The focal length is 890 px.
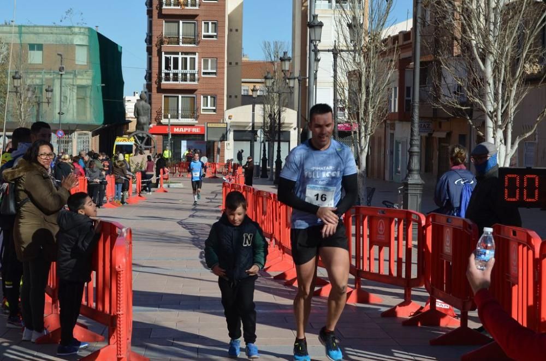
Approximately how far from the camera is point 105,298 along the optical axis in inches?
258

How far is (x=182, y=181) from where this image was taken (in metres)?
50.4

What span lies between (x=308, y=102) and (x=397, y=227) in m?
10.3

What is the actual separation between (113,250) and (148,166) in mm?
31108

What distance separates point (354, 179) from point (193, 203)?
2334 cm

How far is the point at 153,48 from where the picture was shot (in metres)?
75.1

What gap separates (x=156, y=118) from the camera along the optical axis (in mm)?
74438

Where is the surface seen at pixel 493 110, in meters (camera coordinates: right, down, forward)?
(4.83, -1.54, 19.45)

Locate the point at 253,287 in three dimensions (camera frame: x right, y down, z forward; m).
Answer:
(-0.15, 0.83, 6.85)

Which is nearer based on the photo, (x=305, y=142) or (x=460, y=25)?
(x=305, y=142)

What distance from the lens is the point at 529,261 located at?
5.80 m

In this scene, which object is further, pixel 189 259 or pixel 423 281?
pixel 189 259

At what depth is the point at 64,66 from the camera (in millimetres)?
71000

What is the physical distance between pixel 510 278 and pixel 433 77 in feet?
65.8

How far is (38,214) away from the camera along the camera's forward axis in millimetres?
7262

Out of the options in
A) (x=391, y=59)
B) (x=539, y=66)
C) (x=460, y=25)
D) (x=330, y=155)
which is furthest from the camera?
(x=391, y=59)

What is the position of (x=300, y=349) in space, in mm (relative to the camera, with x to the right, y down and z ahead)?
(203, 1250, 6555)

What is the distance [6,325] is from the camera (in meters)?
7.95

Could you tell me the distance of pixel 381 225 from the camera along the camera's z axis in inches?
364

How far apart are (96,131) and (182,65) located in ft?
29.8

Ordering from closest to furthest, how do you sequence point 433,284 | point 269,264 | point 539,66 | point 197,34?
point 433,284 < point 269,264 < point 539,66 < point 197,34

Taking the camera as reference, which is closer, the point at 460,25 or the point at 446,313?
the point at 446,313

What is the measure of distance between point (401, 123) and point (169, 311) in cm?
4258
